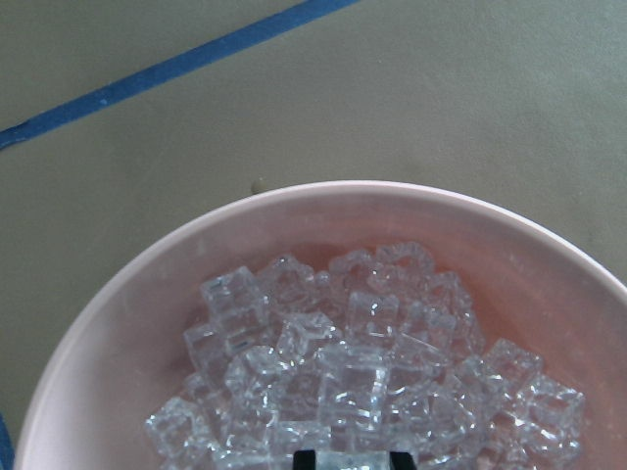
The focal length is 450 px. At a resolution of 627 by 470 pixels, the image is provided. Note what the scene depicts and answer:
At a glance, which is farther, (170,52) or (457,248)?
(170,52)

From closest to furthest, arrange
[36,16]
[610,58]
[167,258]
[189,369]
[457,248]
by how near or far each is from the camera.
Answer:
1. [167,258]
2. [457,248]
3. [189,369]
4. [610,58]
5. [36,16]

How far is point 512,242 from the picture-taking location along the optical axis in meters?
0.143

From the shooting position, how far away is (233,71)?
0.227 m

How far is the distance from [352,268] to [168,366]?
8.2cm

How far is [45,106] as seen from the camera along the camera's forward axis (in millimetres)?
234

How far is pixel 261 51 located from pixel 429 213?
13.7 cm

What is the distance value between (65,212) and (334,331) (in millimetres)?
156

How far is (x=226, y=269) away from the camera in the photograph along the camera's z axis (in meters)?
0.164

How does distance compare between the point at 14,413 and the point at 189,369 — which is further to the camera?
the point at 14,413

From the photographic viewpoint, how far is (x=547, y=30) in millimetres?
217

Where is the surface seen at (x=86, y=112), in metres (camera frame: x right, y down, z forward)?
(-0.117, -0.063, 0.233)

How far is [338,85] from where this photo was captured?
0.224 m

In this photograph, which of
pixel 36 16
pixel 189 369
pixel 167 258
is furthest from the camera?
pixel 36 16

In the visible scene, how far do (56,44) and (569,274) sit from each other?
0.259m

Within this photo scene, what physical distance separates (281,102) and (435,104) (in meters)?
0.075

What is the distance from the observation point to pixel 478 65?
8.62 inches

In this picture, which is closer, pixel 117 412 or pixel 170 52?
pixel 117 412

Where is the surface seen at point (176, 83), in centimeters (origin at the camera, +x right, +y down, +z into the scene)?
(-7.0, -7.6, 23.0)

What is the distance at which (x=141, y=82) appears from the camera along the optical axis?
0.231 meters

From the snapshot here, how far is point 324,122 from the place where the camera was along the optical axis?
224 millimetres

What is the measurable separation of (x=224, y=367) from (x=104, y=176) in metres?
0.121

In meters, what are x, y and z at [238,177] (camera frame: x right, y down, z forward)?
(-0.038, -0.028, 0.228)
